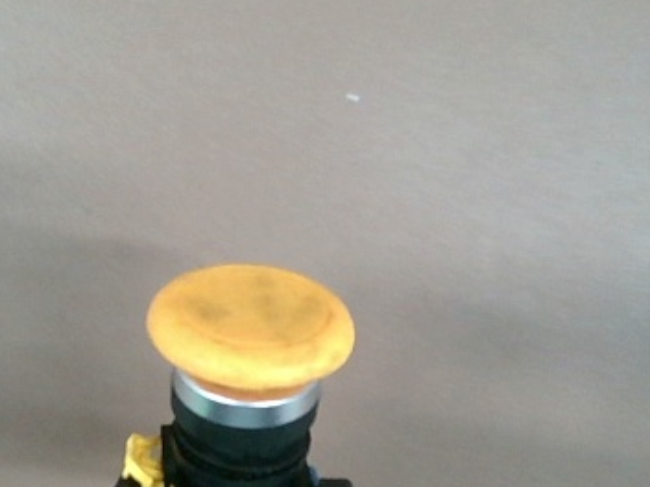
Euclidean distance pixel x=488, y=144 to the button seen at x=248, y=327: 15.0 cm
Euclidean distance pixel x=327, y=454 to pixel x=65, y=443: 9.2 cm
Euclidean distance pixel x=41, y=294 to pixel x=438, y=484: 15.5 cm
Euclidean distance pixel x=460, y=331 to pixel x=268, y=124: 9.8 cm
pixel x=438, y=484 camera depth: 25.8 cm
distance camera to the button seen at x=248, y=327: 12.5 cm
